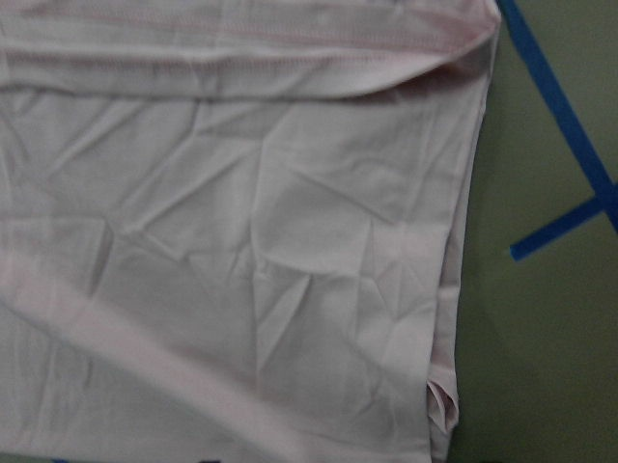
[request] Which is more close to camera, the spot at pixel [369, 54] or the spot at pixel [95, 244]? Reply in plain English.
[reply] It's the spot at pixel [369, 54].
[request] How much distance lies between the spot at pixel [262, 99] and the spot at pixel [95, 244], point to point? Reply in plain English.
[reply] Straight line: 14.9 centimetres.
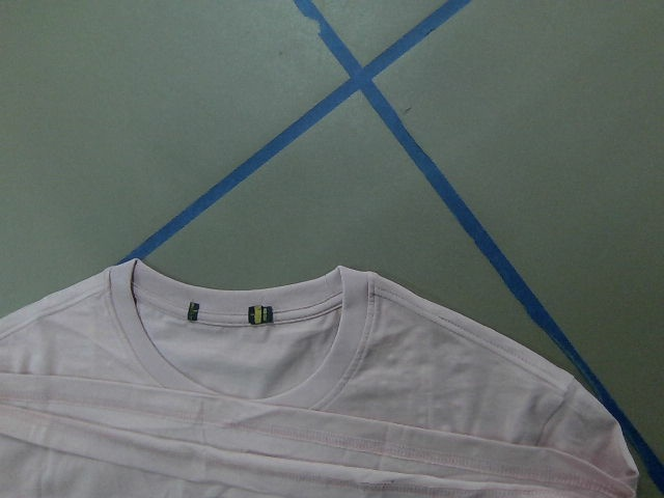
[request] Which is more close to camera, the spot at pixel [135, 134] or the spot at pixel [461, 421]? Reply in plain English.
[reply] It's the spot at pixel [461, 421].
[request] How much distance lies between the spot at pixel [495, 409] and the spot at pixel [408, 285], point to point? Reply in plain English.
[reply] Straight line: 9.1 centimetres.
